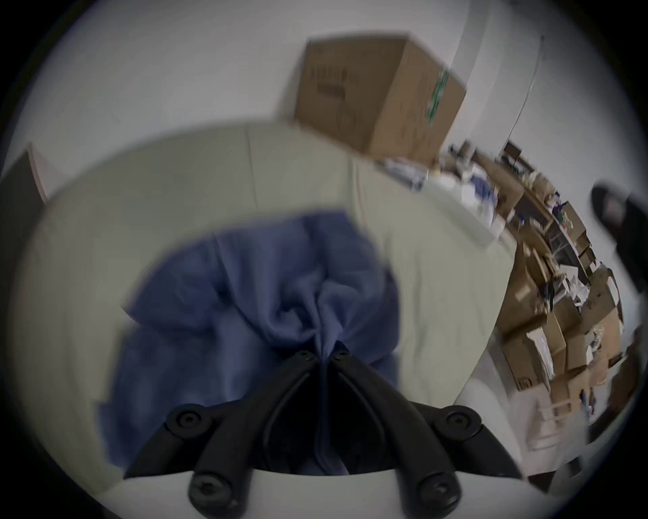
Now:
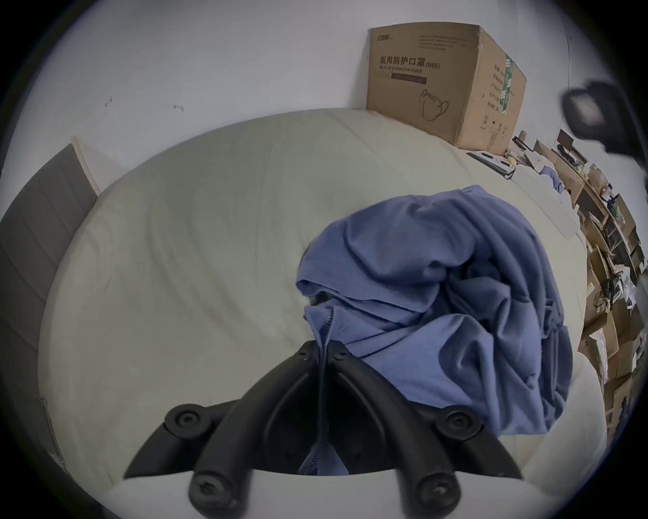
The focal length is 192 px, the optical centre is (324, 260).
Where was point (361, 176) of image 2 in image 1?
[216, 202]
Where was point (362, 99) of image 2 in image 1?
[291, 107]
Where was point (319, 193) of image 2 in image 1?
[171, 224]
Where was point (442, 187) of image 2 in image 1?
[299, 207]
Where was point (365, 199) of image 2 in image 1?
[203, 228]
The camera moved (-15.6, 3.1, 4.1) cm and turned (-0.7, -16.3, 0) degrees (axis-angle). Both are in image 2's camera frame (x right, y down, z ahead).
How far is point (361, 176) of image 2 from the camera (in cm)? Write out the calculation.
Match in image 1: (216, 202)
Lens distortion: too large to triangulate
Depth by eye ≈ 28.3 cm
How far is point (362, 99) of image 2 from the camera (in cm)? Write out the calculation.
Match in image 1: (291, 107)
Lens distortion: too large to triangulate
Depth by eye ≈ 77.9 cm
